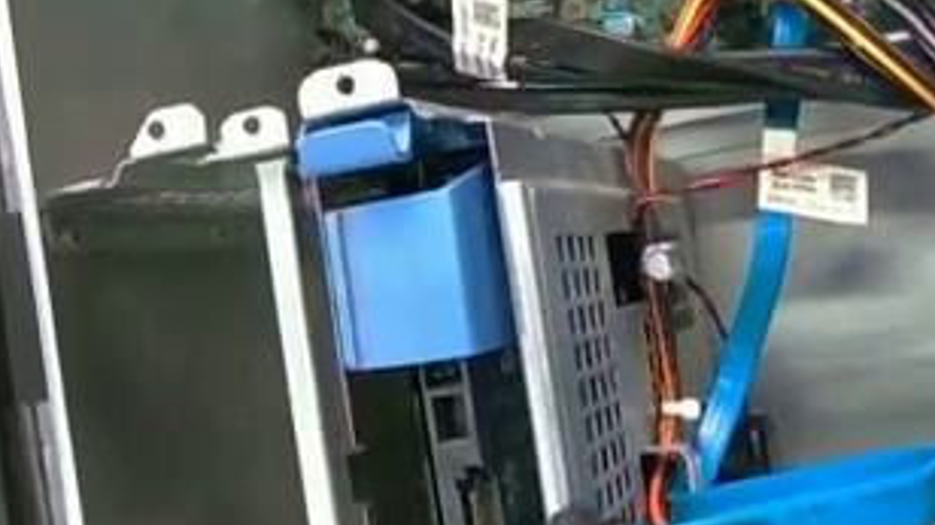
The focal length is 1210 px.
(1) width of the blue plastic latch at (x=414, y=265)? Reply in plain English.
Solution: Looks like 1.1 inches.
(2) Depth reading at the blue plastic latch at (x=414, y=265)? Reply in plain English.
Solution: The camera is 7.4 inches from the blue plastic latch at (x=414, y=265).
